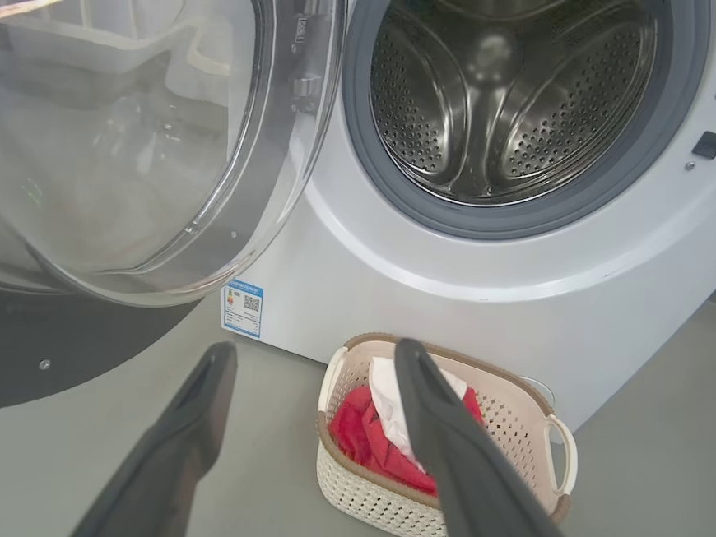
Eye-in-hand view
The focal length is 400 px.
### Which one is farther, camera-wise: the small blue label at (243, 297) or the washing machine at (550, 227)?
the small blue label

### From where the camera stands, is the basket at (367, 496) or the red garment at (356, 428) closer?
the basket

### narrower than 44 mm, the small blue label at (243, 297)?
no

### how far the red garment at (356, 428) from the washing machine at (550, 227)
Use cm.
around 32.9 cm

